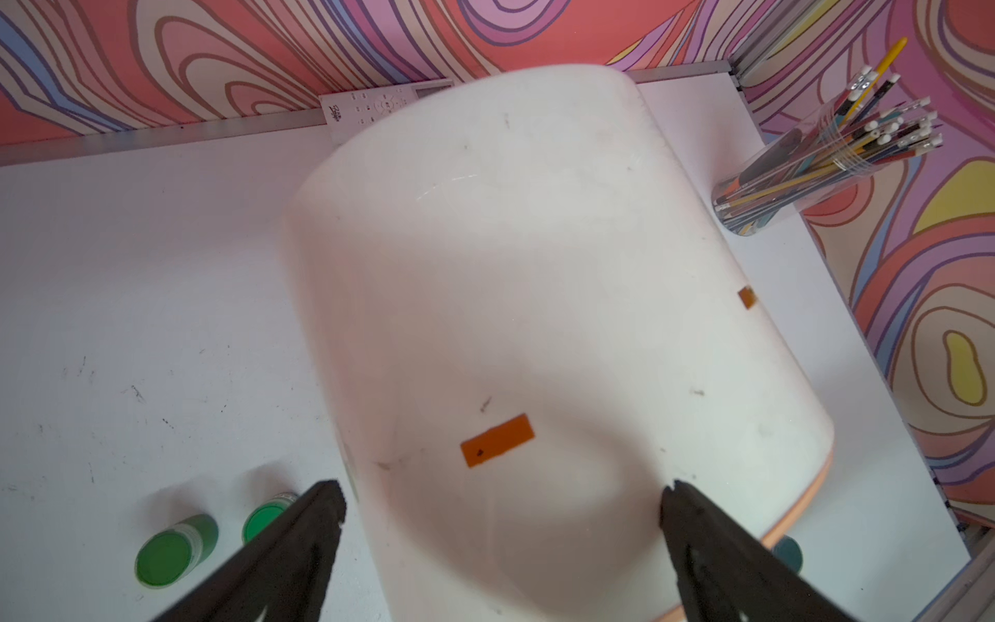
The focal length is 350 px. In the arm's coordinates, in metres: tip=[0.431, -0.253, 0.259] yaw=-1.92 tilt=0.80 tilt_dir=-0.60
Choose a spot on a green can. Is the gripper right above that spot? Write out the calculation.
Green can: at (178, 547)
Going straight down, the gripper lands at: (495, 498)
Gap right in the picture ≈ -0.174 m
Gap up in the picture ≈ -0.058 m
Picture right, in the arm's axes = (cos(yaw), sin(yaw)) = (cos(-1.92), sin(-1.92)) = (-0.342, -0.940)
Picture up, in the arm's axes = (-sin(yaw), cos(yaw)) = (0.940, -0.342)
Move = gap right · picture right + gap up · picture up = -0.174 · (-0.342, -0.940) + (-0.058) · (0.940, -0.342) = (0.005, 0.183) m
Goal = tip + move = (0.431, -0.253) + (0.005, 0.183) = (0.436, -0.070) m
Length of the move = √(0.005² + 0.183²) = 0.183 m
Lined up (within 0.02 m)? 0.183 ≥ 0.02, so no
